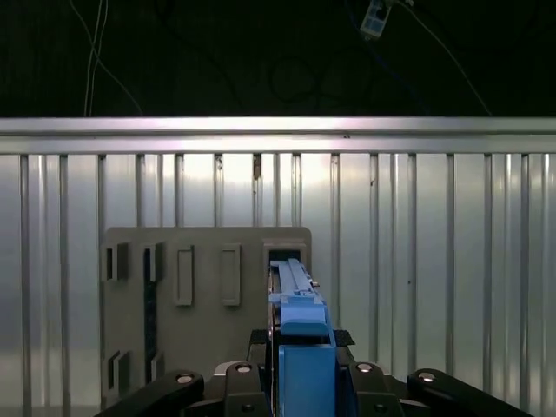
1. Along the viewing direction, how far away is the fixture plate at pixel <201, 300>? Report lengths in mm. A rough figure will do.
344
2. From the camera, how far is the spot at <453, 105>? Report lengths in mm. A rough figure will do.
1181
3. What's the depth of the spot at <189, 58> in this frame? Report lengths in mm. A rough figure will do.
1187
